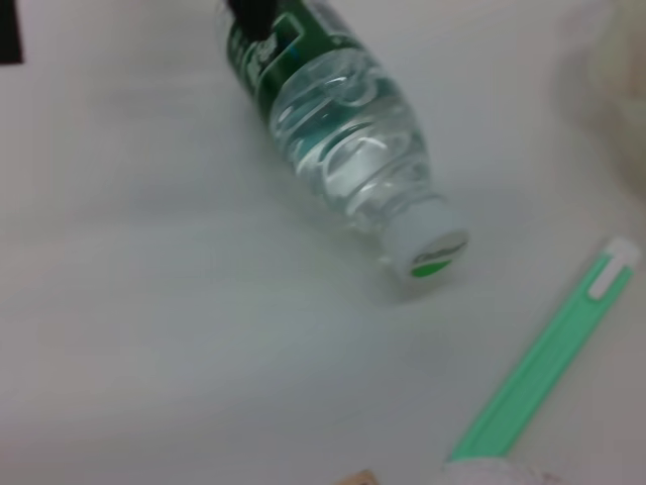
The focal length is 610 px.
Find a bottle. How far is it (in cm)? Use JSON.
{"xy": [339, 118], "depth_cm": 24.5}
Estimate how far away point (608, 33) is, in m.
0.30
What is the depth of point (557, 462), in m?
0.22
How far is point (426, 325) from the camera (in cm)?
25.5
